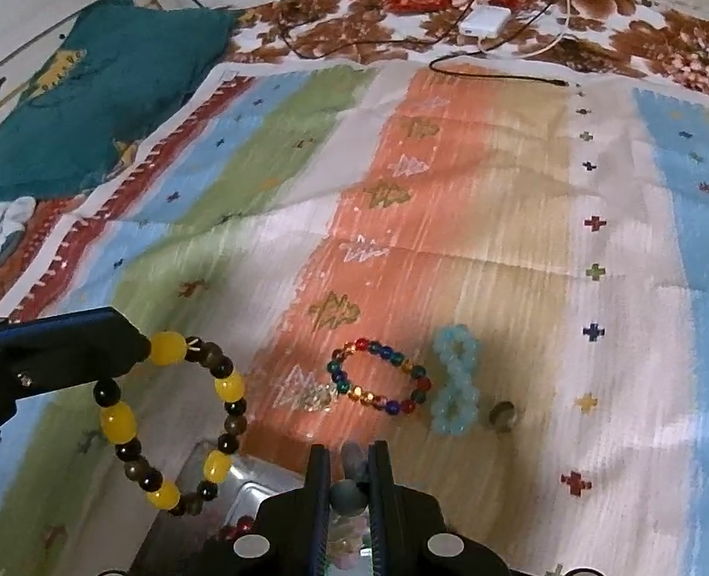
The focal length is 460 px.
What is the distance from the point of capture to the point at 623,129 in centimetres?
45.9

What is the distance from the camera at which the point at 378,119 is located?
1.761ft

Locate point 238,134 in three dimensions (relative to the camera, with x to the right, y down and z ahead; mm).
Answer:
(-159, -216, 593)

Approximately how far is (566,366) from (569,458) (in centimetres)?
6.6

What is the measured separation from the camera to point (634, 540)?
19.1 centimetres

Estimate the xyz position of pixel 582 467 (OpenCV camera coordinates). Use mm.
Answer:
(137, 102, 230)

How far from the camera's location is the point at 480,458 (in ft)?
0.82

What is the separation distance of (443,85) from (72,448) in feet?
1.95

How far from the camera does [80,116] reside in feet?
2.02

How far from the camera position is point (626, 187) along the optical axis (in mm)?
385

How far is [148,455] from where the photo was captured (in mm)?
282

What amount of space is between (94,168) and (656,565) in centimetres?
76.7

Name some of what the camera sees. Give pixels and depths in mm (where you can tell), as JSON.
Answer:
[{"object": "teal pillow", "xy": [98, 89], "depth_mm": 655}, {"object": "multicolour bracelet", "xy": [378, 377]}, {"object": "grey metal box", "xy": [252, 489]}, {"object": "light-blue bracelet", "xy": [452, 389]}, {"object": "pale bead bracelet", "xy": [346, 497]}, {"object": "small ring", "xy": [502, 415]}]

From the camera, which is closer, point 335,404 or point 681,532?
point 681,532

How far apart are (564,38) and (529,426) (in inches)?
27.25

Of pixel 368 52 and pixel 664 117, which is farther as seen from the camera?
pixel 368 52

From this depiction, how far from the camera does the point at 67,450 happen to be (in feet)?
0.96
